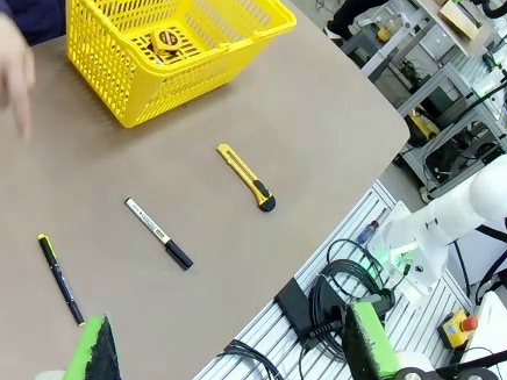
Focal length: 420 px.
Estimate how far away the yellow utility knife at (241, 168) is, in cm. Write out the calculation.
Real size ≈ 14.3 cm
Endpoints: (224, 144), (272, 210)
Size in the image = √((272 - 224)² + (210 - 144)²) = 82 px
Distance = focal length · real size / size in the image = 420 · 14.3 / 82 = 73.2 cm
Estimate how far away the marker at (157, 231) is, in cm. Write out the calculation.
Real size ≈ 13.4 cm
Endpoints: (127, 200), (189, 266)
Size in the image = √((189 - 127)² + (266 - 200)²) = 91 px
Distance = focal length · real size / size in the image = 420 · 13.4 / 91 = 61.8 cm
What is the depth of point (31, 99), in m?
0.642
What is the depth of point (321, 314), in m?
0.819
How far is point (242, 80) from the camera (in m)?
0.861
